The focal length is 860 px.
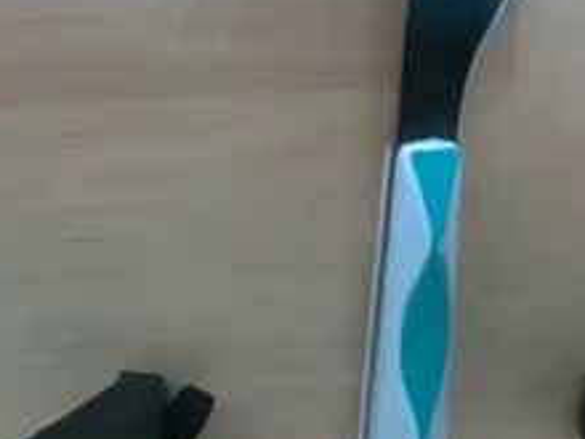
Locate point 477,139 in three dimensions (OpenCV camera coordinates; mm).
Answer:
(19, -8, 91)

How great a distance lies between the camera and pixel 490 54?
87 mm

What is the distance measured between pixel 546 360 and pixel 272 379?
3.3 centimetres

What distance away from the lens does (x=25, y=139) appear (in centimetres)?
9.2

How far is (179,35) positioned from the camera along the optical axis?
87 mm

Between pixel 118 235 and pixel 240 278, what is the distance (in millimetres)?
14

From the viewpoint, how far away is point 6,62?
3.47 inches

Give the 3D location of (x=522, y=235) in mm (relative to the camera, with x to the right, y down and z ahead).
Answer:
(26, 2, 95)

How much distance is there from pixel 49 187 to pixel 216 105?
20 millimetres

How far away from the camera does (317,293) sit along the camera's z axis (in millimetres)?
98

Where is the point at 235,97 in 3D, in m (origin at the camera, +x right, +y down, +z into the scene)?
(-0.006, -0.012, 0.089)

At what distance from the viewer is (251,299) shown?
0.319 feet

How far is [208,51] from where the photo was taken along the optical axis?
8.8 centimetres

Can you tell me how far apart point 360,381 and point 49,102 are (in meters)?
0.047

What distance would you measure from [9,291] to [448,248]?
0.050 meters

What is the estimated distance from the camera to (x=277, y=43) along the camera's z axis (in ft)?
0.286

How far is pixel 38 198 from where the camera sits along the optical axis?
0.094 m
